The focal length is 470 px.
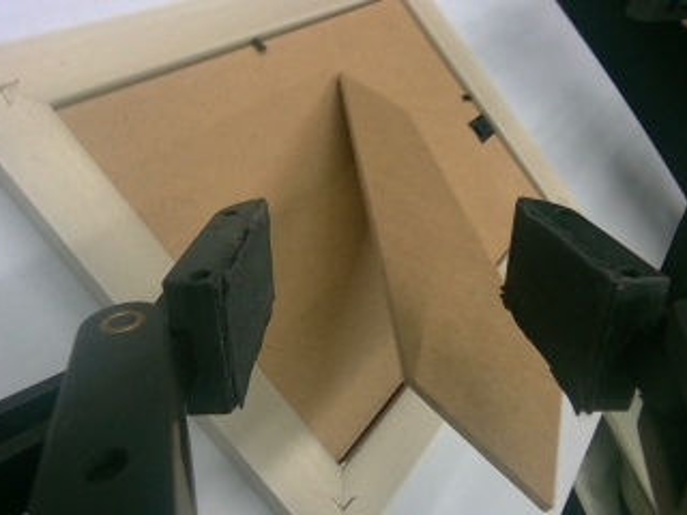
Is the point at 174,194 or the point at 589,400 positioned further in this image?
the point at 174,194

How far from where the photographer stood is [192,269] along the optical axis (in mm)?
81

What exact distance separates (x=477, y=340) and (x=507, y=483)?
0.457 feet

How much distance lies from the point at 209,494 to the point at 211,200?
0.103 metres

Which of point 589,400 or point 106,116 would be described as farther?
point 106,116

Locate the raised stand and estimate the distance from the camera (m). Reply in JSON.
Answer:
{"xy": [443, 322], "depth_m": 0.122}

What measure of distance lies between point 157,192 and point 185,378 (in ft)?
0.336

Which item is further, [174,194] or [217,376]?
[174,194]

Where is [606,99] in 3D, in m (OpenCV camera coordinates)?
(0.238, -0.143, 0.410)

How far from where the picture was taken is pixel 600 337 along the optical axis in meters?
0.078

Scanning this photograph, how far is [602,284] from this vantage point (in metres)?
0.077

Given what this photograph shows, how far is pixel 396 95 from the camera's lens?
24.6 cm

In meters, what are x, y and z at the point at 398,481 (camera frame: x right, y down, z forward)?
(0.021, 0.084, 0.174)

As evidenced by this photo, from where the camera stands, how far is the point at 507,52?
345 mm

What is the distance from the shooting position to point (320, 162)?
207 millimetres

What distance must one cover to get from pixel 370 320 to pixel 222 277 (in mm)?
122

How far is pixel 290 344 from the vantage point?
17.3cm

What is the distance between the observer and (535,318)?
9.7cm
